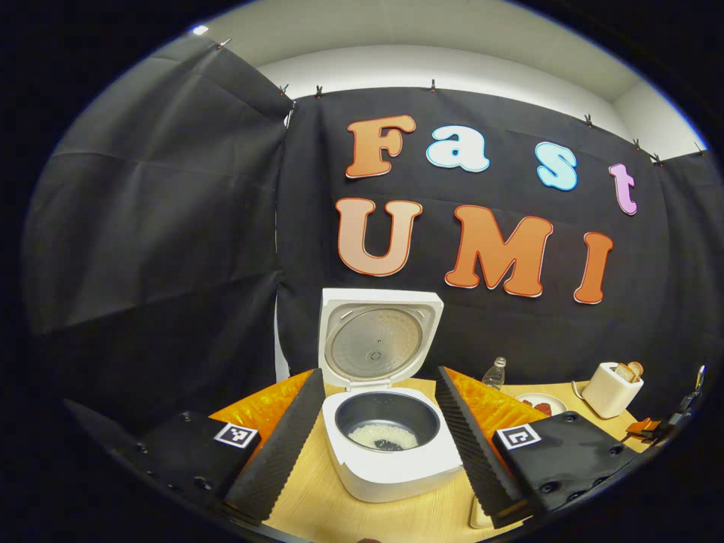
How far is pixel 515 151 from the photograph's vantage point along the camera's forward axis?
2.042ft

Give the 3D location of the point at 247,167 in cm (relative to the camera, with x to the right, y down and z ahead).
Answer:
(-43.4, -44.3, 75.5)

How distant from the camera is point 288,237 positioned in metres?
0.977

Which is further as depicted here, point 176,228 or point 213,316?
point 213,316

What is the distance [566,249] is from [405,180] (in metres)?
0.633

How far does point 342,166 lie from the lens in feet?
2.781

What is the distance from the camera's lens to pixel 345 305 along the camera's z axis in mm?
405

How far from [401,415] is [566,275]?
0.728 metres

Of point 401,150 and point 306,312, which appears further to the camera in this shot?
point 306,312

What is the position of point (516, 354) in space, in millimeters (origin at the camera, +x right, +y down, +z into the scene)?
(552, 341, 688)

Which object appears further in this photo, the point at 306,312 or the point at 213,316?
the point at 306,312

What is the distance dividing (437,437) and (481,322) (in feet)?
1.694

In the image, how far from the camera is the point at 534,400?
1.753 feet

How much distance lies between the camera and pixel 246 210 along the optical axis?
79.5 cm

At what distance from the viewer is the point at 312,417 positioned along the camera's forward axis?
0.116 meters

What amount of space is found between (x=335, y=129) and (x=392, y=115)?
247 mm

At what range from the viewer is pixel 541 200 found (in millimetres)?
619
